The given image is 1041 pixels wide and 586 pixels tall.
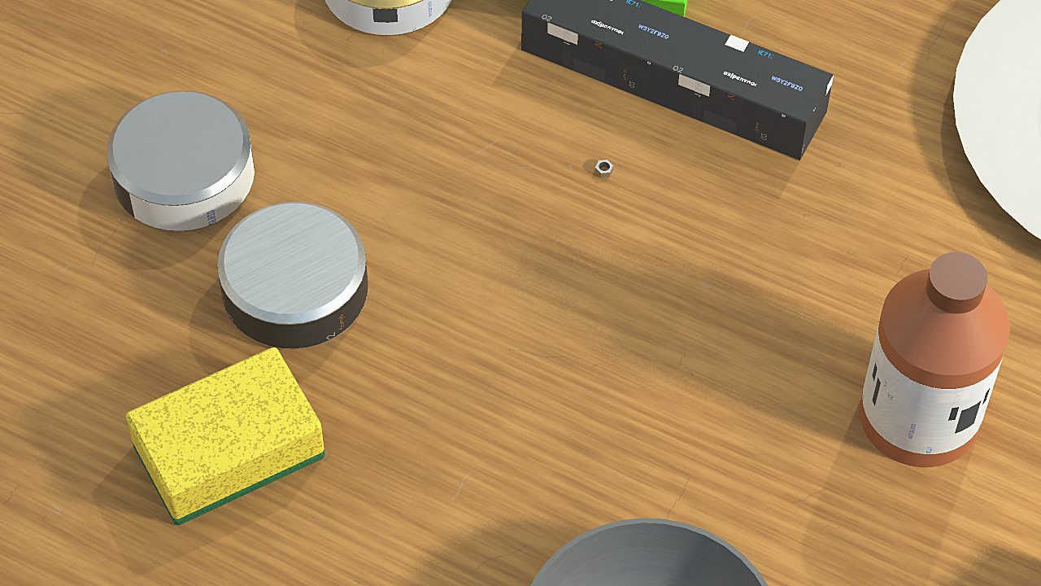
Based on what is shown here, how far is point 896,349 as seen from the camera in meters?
1.26

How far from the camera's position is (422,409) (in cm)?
135.6

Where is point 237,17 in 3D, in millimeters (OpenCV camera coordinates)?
(-179, -174, 1515)

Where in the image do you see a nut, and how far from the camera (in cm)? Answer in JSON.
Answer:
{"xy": [603, 172], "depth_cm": 144.2}

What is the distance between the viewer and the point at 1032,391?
136.5 centimetres

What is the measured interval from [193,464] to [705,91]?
1.279ft

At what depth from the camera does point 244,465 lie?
129.9 cm

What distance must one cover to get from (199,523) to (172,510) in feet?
0.07

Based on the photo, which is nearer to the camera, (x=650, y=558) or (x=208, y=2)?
(x=650, y=558)

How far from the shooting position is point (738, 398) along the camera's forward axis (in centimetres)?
136.1

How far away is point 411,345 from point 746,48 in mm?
278

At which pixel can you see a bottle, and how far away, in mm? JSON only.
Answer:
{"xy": [934, 362], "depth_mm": 1254}

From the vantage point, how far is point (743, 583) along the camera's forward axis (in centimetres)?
126.2

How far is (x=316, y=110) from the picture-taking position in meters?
1.47

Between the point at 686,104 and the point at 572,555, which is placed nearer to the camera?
the point at 572,555

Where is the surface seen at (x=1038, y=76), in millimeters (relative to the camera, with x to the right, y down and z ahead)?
(321, -134, 1484)

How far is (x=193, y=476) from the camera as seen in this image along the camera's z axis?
129.0 centimetres

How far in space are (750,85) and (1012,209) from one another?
0.563 ft

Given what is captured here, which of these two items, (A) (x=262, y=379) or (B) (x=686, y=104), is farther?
(B) (x=686, y=104)
